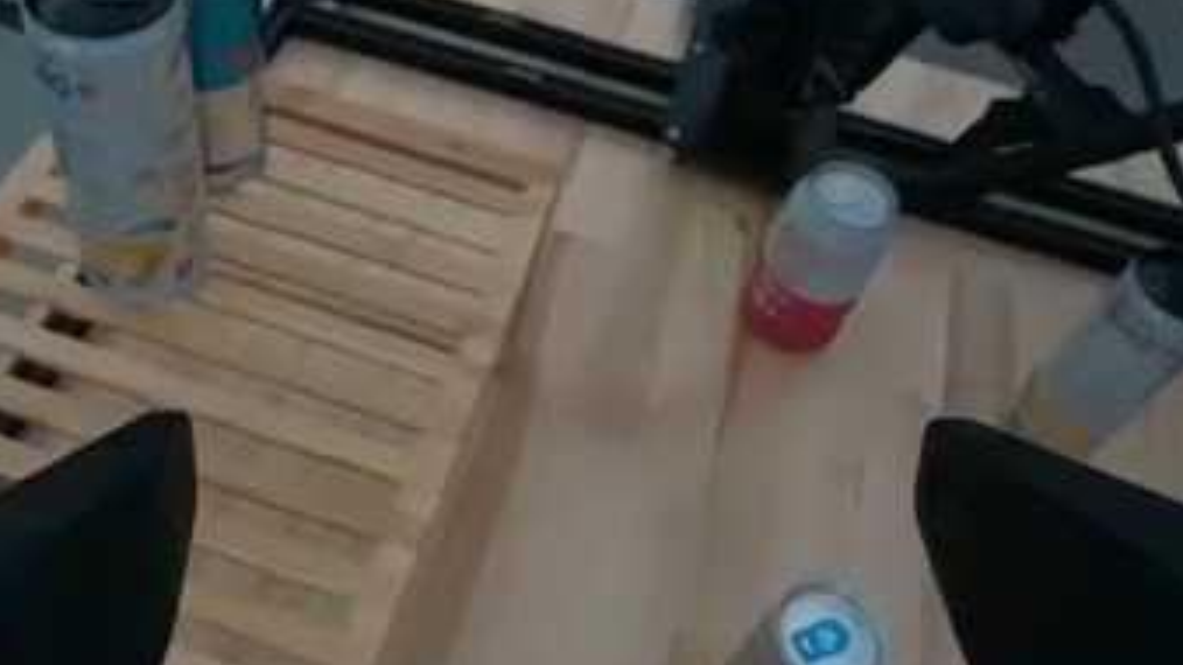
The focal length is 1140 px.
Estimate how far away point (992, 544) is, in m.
0.096
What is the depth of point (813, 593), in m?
0.498
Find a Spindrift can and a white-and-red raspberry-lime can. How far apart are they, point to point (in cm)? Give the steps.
Spindrift can: pixel (1153, 327), depth ~ 60.4 cm
White-and-red raspberry-lime can: pixel (834, 232), depth ~ 66.2 cm
Offset in the image plane ~ 16.3 cm
Depth offset = 66.2 - 60.4 = 5.8 cm
Total distance = sqrt(offset in the image plane**2 + depth offset**2) = sqrt(16.3**2 + 5.8**2) = 17.3 cm
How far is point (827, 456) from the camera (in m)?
0.702
